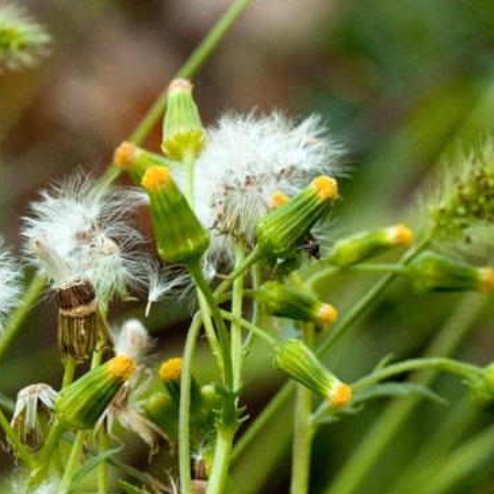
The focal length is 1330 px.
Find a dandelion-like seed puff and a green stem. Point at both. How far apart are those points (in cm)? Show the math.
Dandelion-like seed puff: at (256, 171), depth ~ 13.5 cm
Green stem: at (186, 422), depth ~ 12.0 cm
Difference across the image ~ 2.5 cm
Depth difference = 13.5 - 12.0 = 1.5 cm
Distance = sqrt(difference across the image**2 + depth difference**2) = sqrt(2.5**2 + 1.5**2) = 2.9 cm
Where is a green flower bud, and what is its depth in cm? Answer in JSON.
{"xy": [173, 218], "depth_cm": 11.7}
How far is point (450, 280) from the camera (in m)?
0.149
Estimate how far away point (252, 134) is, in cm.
13.8
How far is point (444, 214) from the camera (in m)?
0.151
